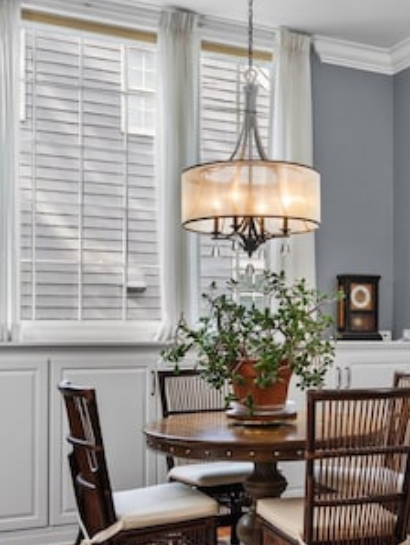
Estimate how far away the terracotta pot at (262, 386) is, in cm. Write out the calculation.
Endpoints: (232, 386), (289, 386)
True span ~ 22.8 cm
Span in the image = 289 - 232 = 57 px
Focal length ~ 760 px
Depth = focal length * true span / span in the image = 760 * 22.8 / 57 = 304.0 cm
